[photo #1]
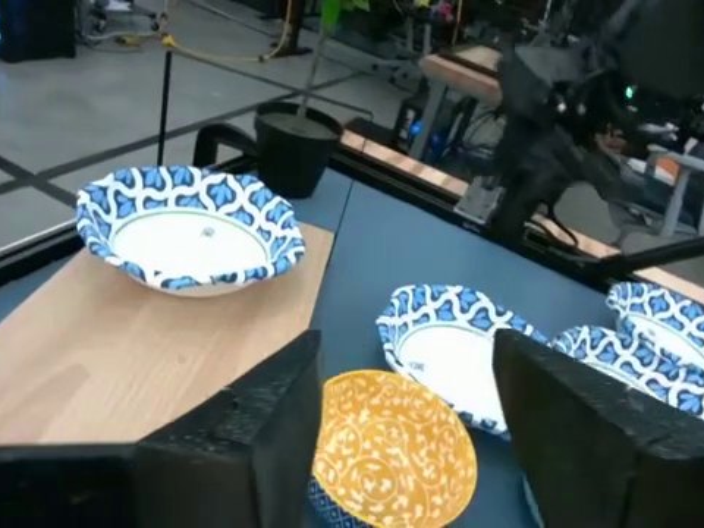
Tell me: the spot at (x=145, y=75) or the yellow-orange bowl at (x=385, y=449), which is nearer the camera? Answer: The yellow-orange bowl at (x=385, y=449)
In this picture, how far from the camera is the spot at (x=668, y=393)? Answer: 0.52 m
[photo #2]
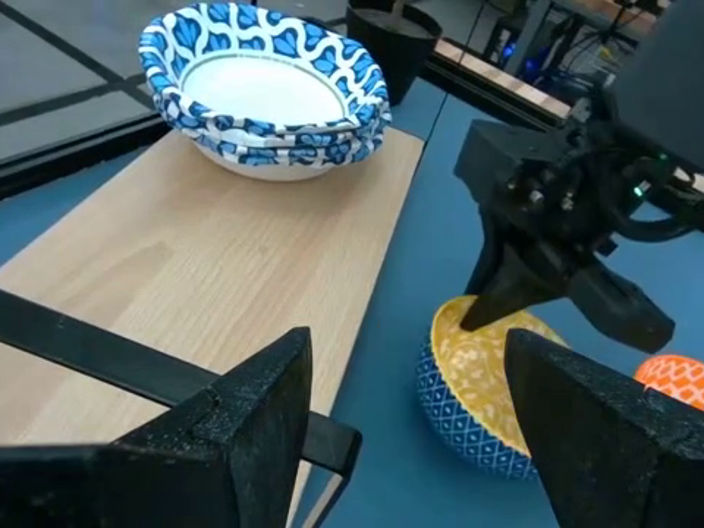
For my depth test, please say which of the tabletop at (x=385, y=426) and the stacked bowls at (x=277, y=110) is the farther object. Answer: The stacked bowls
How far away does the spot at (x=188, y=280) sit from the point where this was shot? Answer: 0.29 m
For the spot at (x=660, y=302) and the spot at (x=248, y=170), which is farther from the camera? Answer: The spot at (x=660, y=302)
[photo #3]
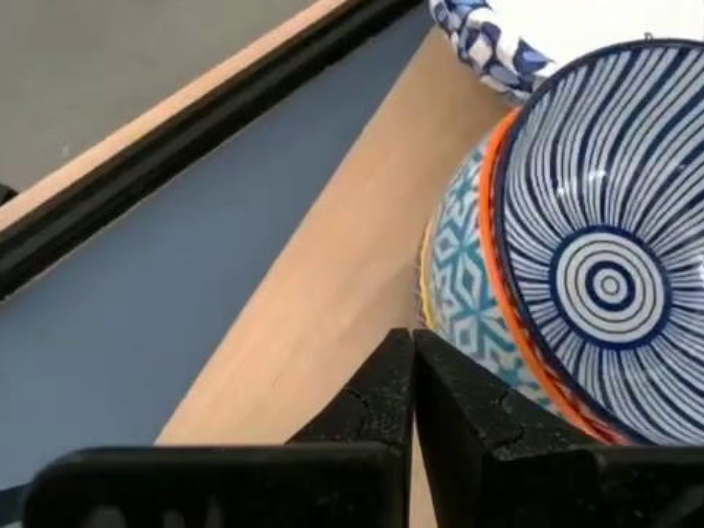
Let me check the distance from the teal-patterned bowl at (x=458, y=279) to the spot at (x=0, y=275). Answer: 0.23 m
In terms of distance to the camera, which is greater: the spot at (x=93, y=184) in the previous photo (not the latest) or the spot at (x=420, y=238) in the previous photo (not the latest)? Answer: The spot at (x=420, y=238) in the previous photo (not the latest)
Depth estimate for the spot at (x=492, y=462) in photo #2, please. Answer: 0.26 m
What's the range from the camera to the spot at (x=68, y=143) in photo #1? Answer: 2.31 m
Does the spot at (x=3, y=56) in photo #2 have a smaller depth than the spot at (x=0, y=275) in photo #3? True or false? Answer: False
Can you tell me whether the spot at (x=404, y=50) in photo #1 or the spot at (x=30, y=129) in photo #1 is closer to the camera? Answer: The spot at (x=30, y=129) in photo #1
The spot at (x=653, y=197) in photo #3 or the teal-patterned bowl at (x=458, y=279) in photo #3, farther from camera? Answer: The spot at (x=653, y=197) in photo #3
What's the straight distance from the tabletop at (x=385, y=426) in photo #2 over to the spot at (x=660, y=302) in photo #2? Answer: 0.37 m
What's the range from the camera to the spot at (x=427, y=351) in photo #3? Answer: 0.09 m
